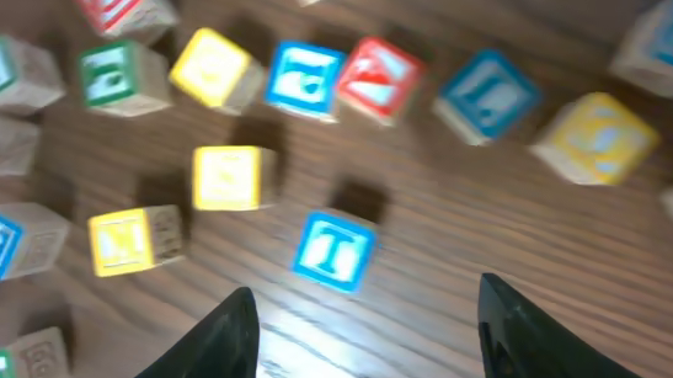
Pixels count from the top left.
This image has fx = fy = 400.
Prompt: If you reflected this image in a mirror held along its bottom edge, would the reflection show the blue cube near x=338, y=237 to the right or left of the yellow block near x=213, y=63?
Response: right

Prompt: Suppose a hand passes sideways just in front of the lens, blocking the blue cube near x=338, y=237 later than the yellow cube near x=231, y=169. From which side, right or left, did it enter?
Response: left

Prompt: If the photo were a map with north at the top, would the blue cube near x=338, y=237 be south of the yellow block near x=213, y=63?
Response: yes

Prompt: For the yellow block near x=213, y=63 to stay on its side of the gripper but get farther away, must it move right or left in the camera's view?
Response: left

